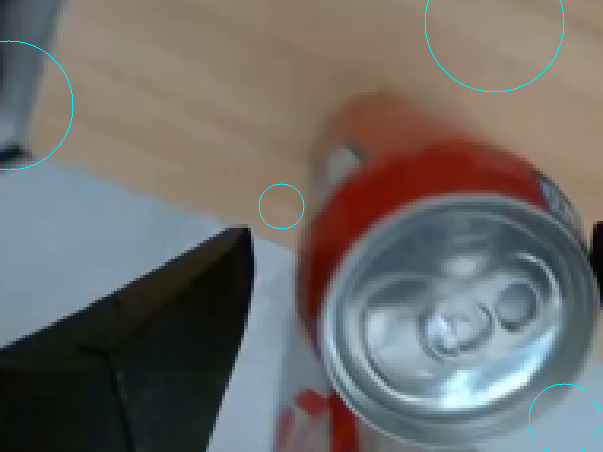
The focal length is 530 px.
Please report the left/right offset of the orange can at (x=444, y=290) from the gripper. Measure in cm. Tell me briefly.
Looks like 0.4 cm right.
